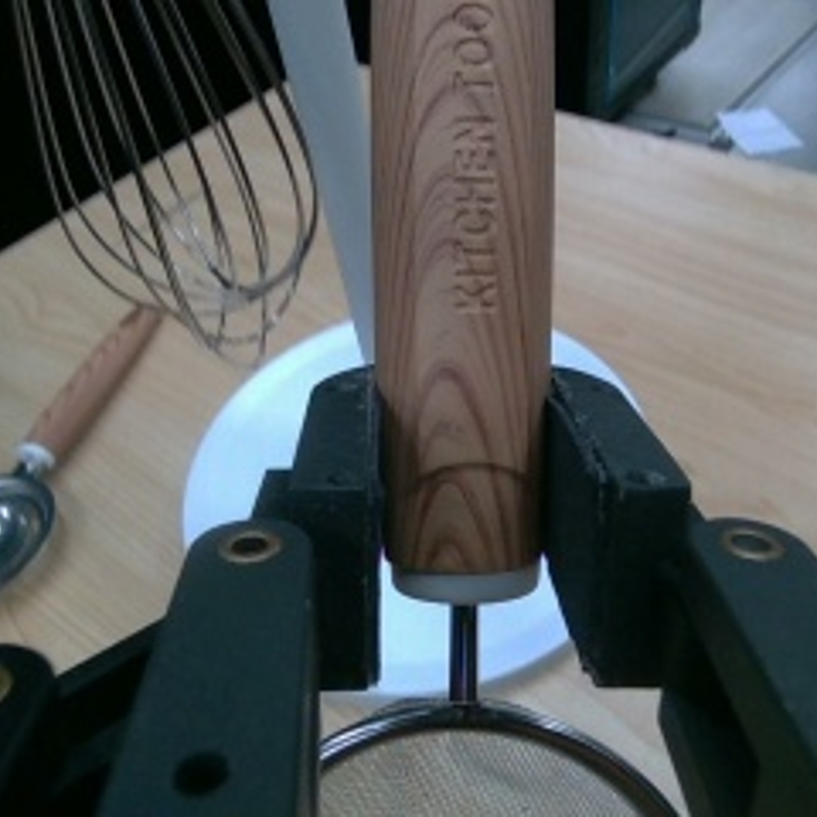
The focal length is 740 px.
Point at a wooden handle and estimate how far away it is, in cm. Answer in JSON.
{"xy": [461, 52], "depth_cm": 8.9}
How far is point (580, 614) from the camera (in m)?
0.082
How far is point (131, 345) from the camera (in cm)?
41.1
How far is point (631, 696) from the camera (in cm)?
26.0
